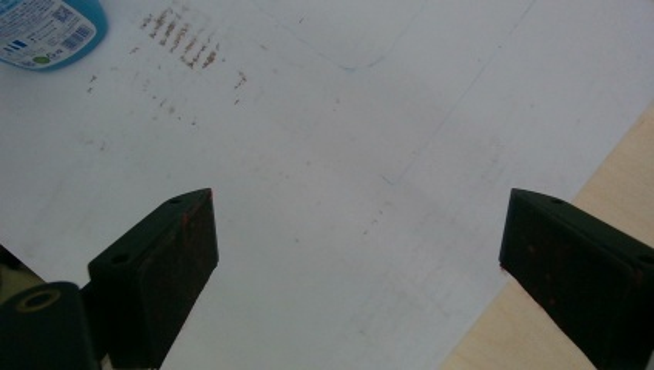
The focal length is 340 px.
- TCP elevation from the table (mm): 170
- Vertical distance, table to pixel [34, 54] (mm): 26
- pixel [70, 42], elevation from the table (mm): 21
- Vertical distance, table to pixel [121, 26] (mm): 0
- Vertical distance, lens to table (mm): 283
